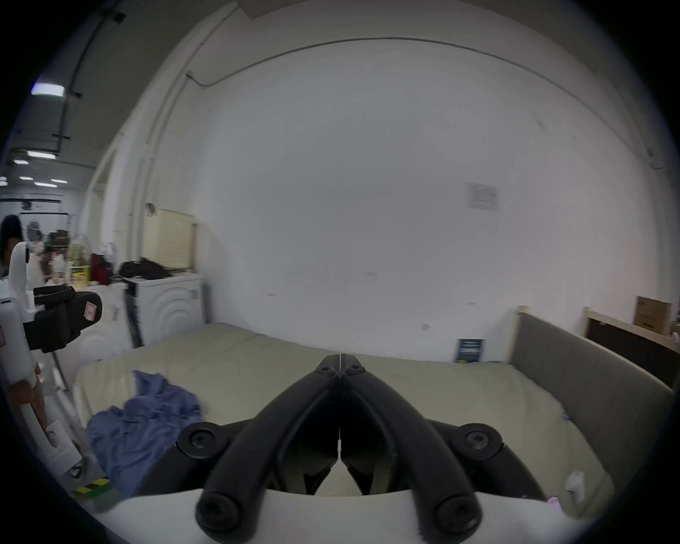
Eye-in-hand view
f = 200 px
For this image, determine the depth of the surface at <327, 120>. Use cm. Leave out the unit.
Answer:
114.0
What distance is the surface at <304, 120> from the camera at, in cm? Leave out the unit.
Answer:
117.8
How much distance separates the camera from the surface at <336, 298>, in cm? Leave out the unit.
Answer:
118.2
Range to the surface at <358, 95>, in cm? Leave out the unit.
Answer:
107.6
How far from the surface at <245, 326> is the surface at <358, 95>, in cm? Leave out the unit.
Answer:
189.9
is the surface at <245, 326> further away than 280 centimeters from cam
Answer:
no
